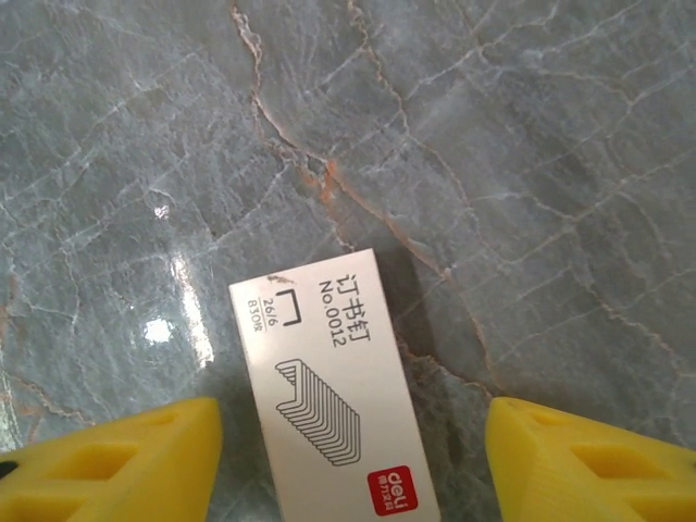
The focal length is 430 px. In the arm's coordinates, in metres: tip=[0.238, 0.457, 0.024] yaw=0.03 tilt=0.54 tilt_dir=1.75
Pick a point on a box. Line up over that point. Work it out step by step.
Box: at (342, 435)
Spot straight below the gripper: (354, 417)
Error right in the picture ≈ -0.001 m
Error up in the picture ≈ -0.001 m
Picture right, in the arm's axes = (cos(yaw), sin(yaw)) = (cos(0.03), sin(0.03)) = (1.000, 0.030)
Picture up, in the arm's axes = (-sin(yaw), cos(yaw)) = (-0.030, 1.000)
Move = error right × picture right + error up × picture up = -0.001 × (1.000, 0.030) + (-0.001) × (-0.030, 1.000) = (-0.001, -0.001) m
Goal = tip + move = (0.238, 0.457) + (-0.001, -0.001) = (0.237, 0.456) m
Length of the move = √((-0.001)² + (-0.001)²) = 0.001 m
Already lined up (within 0.02 m)? 0.001 < 0.02, so yes
